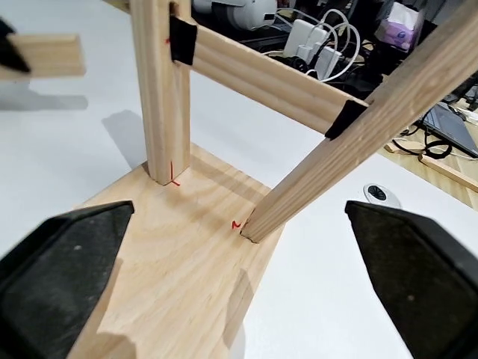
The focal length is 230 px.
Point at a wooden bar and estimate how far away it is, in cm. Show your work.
Position in the image: (52, 55)
Endpoints: (42, 35), (42, 77)
Size in the image = 77 - 35 = 42 px
True size ≈ 3.5 cm
Distance = focal length · true size / size in the image = 230 · 3.5 / 42 = 19.2 cm
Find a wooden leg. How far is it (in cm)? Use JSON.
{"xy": [163, 78], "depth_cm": 14.0}
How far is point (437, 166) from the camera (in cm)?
42.0
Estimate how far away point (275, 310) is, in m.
0.172
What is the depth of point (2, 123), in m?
0.206
